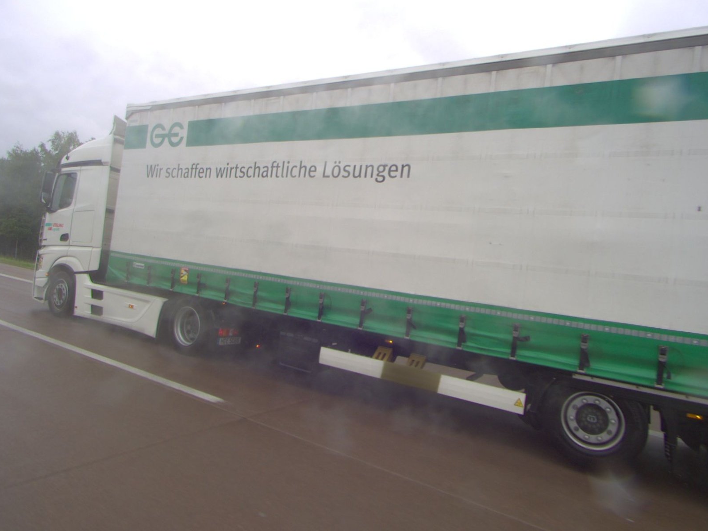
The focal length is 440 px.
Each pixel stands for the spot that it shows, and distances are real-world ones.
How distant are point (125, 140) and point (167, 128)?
4.16 feet

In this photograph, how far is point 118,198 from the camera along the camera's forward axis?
7856mm

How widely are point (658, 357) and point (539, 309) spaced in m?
1.05

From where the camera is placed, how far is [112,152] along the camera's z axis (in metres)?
8.09

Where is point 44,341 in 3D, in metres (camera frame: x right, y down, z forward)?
(-4.61, 1.10, 6.39)

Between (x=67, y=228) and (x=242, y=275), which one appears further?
(x=67, y=228)

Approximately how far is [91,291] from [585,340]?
312 inches

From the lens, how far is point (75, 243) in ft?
27.6

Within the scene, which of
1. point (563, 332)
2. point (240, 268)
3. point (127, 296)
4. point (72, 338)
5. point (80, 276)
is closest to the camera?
point (563, 332)

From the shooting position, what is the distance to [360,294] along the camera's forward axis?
5.24 meters

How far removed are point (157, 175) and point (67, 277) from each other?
3.06 m

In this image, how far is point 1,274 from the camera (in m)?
15.9

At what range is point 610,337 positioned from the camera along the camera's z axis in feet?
13.4

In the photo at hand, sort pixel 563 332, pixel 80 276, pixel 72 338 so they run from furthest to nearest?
pixel 80 276
pixel 72 338
pixel 563 332

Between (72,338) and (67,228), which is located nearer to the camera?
(72,338)

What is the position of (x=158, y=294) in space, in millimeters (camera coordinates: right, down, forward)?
(-3196, 450, 7087)

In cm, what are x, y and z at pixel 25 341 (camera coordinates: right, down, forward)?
(-484, 109, 633)

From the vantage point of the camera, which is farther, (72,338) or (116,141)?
(116,141)

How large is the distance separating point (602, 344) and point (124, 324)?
7.12 m

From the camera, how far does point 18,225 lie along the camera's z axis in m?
49.5

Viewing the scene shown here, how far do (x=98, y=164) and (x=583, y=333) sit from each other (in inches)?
337

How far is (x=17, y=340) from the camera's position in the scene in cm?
626

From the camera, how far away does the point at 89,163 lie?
332 inches
